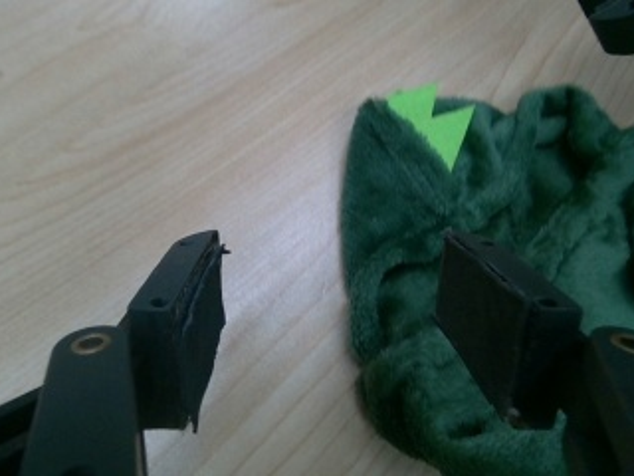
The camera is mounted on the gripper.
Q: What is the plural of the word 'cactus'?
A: The plural of 'cactus' is 'cacti', though 'cactuses' is also accepted.
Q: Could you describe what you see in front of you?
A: I see a rumpled, dark green plush item lying on a pale surface with a wood grain pattern. Bright green pointed pieces stick out near its top edge. My two black gripper fingers are open in the foreground, with the right one over the plush item.
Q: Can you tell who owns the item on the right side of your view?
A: No, I can't tell who owns it from this photo.
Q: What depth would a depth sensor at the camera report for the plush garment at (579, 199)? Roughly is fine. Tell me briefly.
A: About 17 centimeters.
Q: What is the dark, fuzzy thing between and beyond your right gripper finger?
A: It looks like a piece of plush fabric, possibly a garment or a soft toy.
